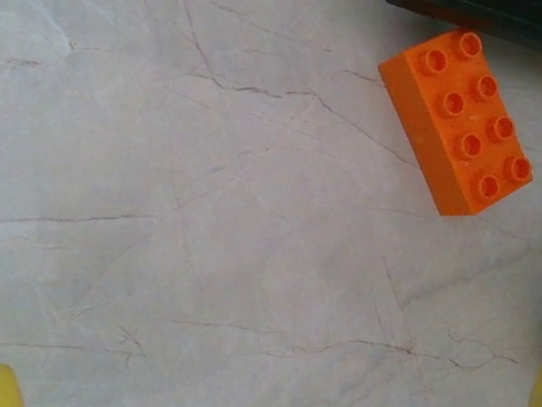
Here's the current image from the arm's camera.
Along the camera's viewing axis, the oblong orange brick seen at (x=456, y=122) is 18.1cm out.
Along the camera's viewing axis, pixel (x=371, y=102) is 19.2cm out.
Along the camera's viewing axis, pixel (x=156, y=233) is 16.6cm out.
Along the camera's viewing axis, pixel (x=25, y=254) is 15.4cm out.
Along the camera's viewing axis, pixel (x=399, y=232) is 19.4cm out.
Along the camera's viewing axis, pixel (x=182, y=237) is 16.8cm out.
